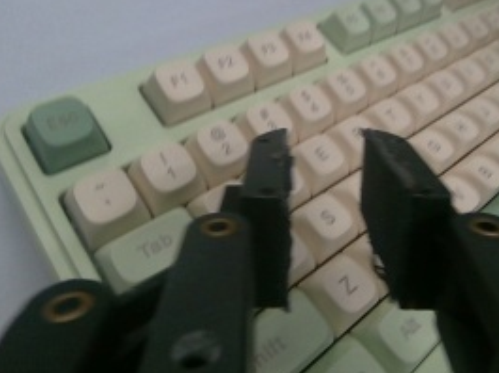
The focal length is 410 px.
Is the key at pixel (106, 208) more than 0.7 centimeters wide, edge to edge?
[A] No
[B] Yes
B
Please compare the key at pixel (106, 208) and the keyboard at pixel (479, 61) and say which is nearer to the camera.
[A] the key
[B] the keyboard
A
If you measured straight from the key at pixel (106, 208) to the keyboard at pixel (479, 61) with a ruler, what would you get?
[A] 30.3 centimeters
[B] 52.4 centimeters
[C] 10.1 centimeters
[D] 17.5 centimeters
D
